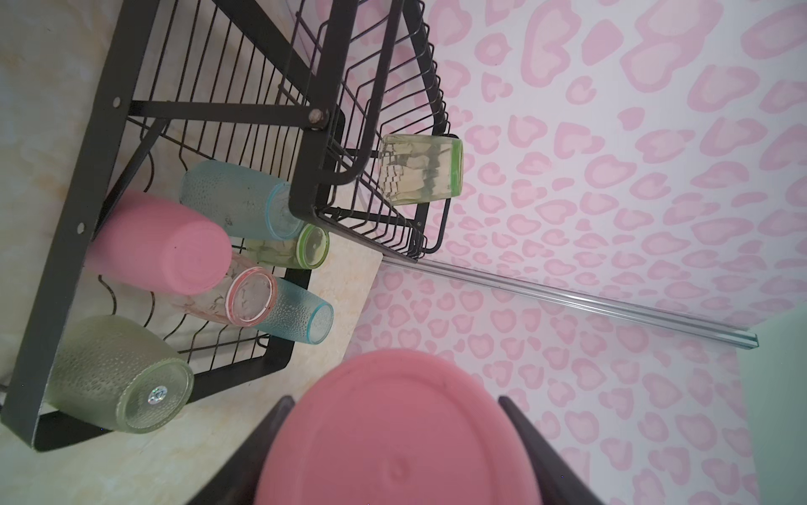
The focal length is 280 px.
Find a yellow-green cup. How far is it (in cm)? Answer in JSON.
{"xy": [418, 168], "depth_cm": 32.5}
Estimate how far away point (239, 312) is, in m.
0.30
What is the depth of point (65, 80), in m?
0.23
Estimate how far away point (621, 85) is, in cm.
38.8
